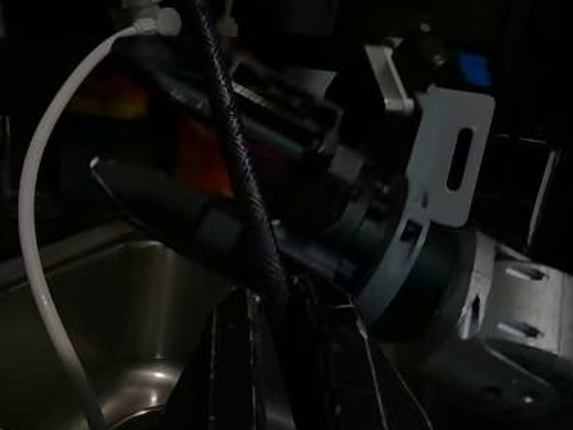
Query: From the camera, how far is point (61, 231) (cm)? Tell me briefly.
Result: The distance between the lens and point (61, 231) is 62.2cm.
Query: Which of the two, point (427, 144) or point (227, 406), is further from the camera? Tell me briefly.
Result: Of the pair point (427, 144) and point (227, 406), the one farther out is point (427, 144).
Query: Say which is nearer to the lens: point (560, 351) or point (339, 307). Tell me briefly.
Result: Of point (560, 351) and point (339, 307), nearest the camera position is point (339, 307).
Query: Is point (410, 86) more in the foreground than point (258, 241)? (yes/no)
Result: No
